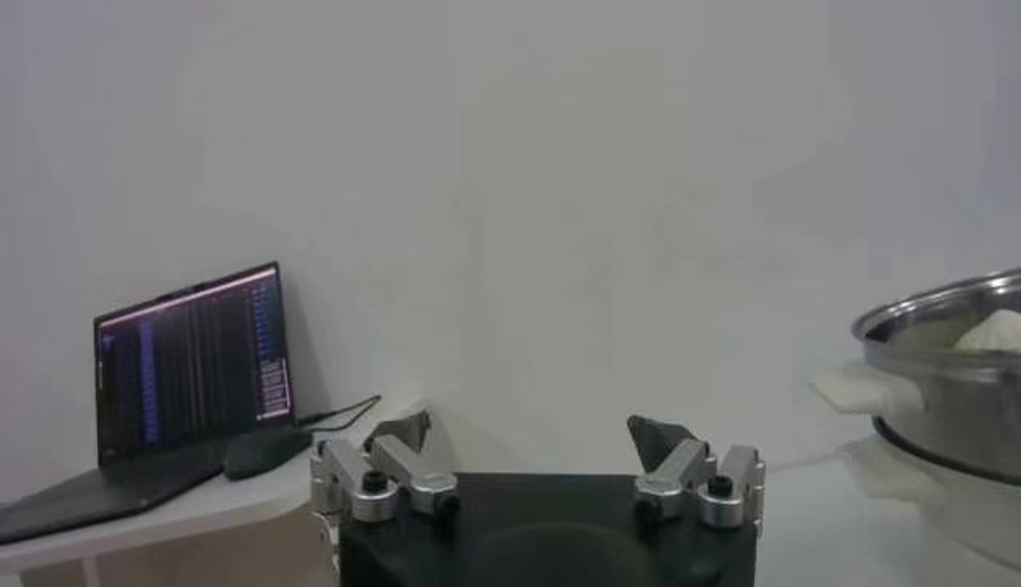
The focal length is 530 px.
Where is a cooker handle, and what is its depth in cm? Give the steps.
Location: (859, 390)
Endpoints: (812, 383), (920, 393)
Size in the image = √((920 − 812)² + (393 − 383)²) = 108 px
True size ≈ 6.8 cm
Depth = focal length × true size ÷ size in the image = 530 × 6.8 ÷ 108 = 33.4 cm
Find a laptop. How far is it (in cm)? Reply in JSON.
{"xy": [193, 372], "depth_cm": 80.1}
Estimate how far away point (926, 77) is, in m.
0.603
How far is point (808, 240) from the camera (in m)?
0.646
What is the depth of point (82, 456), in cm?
90.6
